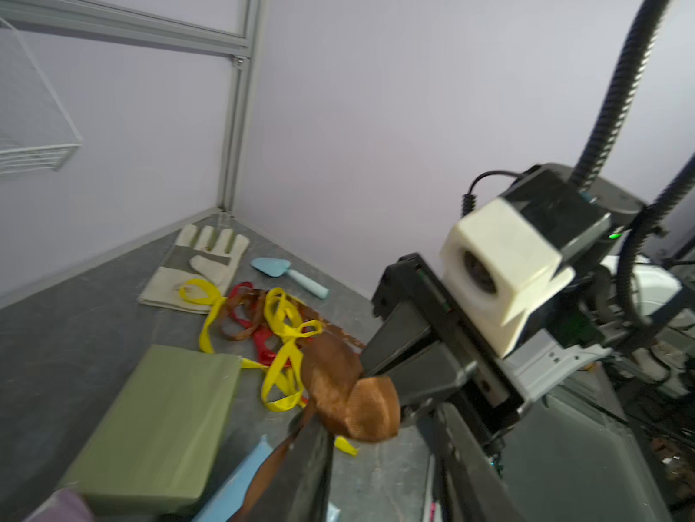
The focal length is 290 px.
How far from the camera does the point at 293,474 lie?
68 mm

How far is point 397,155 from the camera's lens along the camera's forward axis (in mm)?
644

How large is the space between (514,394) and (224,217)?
857mm

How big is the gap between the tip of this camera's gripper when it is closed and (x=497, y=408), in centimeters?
7.4

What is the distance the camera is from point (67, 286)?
1.831 feet

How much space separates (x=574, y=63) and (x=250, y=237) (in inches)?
31.08

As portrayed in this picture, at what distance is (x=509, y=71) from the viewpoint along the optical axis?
20.01 inches

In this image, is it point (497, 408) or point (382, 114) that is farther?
point (382, 114)

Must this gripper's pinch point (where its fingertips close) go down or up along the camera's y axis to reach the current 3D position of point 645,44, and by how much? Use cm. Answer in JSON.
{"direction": "up", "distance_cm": 11.2}

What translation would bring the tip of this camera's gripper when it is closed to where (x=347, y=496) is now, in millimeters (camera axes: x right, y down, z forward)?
(-8, 283, 352)

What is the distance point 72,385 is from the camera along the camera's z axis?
0.455 m

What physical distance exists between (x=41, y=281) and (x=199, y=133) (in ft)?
1.276

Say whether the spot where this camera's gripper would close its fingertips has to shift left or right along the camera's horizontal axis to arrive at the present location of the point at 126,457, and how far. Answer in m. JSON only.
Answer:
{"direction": "left", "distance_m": 0.257}

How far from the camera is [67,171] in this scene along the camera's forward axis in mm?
523

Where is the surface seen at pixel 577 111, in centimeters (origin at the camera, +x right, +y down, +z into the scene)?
(42.1, -25.6, 48.8)

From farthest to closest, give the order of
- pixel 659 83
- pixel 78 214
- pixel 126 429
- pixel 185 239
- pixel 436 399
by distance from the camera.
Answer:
1. pixel 185 239
2. pixel 78 214
3. pixel 659 83
4. pixel 126 429
5. pixel 436 399

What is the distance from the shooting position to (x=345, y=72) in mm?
624

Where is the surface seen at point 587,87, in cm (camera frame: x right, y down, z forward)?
(42.4, -28.7, 47.1)

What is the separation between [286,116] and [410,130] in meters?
0.305

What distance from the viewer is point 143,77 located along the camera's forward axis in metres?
0.550

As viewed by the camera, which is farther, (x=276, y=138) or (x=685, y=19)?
(x=276, y=138)

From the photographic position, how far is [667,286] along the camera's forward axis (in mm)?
308

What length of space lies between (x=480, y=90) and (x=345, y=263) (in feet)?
1.606

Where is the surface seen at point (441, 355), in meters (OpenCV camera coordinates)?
(0.043, 0.040, 0.129)

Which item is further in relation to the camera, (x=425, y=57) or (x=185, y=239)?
(x=185, y=239)

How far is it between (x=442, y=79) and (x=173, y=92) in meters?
0.530

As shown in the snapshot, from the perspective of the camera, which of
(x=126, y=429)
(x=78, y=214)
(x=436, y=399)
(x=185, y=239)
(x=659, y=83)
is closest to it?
(x=436, y=399)
